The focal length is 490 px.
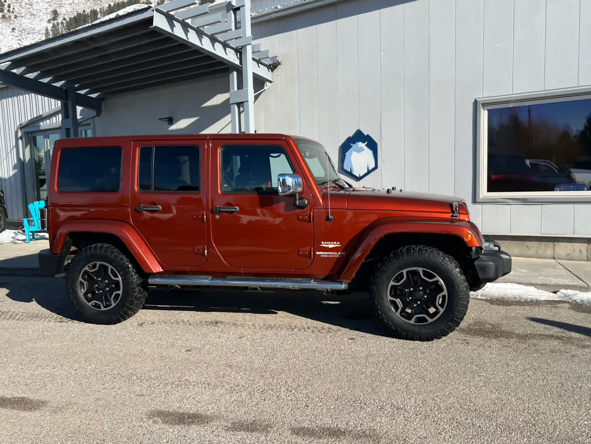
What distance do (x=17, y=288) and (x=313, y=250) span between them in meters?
4.91

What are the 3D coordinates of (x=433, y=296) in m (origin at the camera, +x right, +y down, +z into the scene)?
(1.25, 0.68, 4.44)

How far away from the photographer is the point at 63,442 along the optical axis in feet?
9.02

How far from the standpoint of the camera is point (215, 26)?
339 inches

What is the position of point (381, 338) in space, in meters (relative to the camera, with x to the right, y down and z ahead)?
(0.81, 1.09, 4.57)

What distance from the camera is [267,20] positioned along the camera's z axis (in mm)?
10181

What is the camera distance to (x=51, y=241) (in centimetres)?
521

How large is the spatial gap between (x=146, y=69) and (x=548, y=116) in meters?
7.64

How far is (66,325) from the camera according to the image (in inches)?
201

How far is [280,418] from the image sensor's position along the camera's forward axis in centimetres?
304

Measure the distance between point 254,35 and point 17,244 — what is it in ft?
24.2

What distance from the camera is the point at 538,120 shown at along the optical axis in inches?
324

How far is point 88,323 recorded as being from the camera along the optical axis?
5146 mm

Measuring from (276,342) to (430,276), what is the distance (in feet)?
5.01

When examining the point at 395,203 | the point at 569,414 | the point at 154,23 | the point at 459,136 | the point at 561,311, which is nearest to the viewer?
the point at 569,414

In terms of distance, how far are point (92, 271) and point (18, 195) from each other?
11.6 metres

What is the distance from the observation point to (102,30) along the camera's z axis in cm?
789

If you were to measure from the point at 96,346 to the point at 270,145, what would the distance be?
2506 mm

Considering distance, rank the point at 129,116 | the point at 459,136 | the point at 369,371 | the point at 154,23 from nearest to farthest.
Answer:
the point at 369,371, the point at 154,23, the point at 459,136, the point at 129,116

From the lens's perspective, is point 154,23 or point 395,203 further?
point 154,23

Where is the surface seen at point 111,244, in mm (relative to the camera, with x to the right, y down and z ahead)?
(-1963, 241, 5130)

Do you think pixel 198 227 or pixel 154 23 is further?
pixel 154 23
